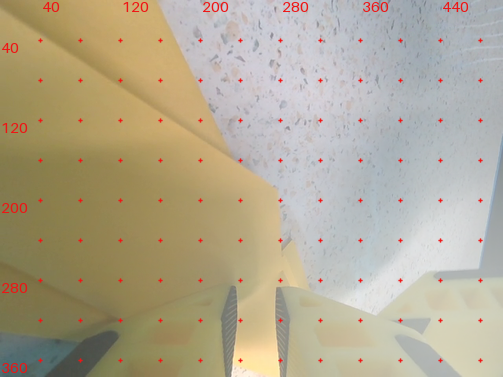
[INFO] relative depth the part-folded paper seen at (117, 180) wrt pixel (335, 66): -2.1 inches
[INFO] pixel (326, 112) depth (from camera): 4.7 inches
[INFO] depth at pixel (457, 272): 5.1 inches
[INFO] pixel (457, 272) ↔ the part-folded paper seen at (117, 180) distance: 5.5 inches
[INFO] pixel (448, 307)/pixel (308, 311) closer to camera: pixel (308, 311)
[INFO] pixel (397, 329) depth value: 2.5 inches
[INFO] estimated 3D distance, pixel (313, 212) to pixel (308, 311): 2.2 inches
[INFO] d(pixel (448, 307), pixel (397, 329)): 2.9 inches
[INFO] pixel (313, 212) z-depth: 4.8 inches
